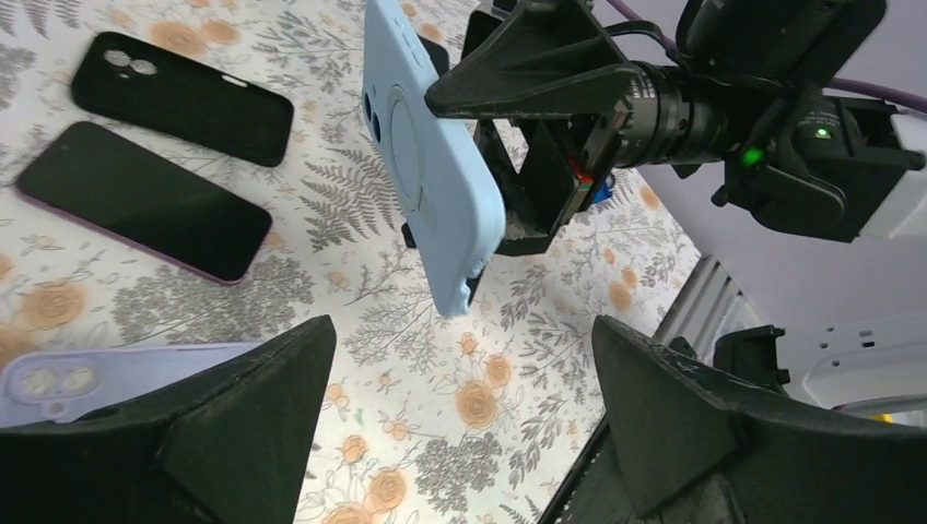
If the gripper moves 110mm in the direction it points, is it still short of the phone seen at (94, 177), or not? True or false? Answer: true
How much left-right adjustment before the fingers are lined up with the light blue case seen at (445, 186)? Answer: I'd say 6mm left.
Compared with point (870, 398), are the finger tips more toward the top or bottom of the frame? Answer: The finger tips are closer to the top edge than point (870, 398).
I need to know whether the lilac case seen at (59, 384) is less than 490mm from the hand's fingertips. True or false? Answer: true
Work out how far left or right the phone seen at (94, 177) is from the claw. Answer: Roughly 252mm left for the phone seen at (94, 177).
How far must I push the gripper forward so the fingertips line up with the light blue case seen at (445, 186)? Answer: Estimated 55mm.
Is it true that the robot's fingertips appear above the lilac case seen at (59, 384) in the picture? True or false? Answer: True.
